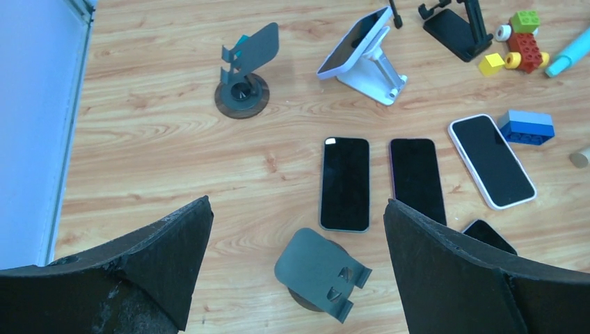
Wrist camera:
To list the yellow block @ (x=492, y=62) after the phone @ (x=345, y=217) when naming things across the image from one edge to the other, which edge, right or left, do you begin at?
left
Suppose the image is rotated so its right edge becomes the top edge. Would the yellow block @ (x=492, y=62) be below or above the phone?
above
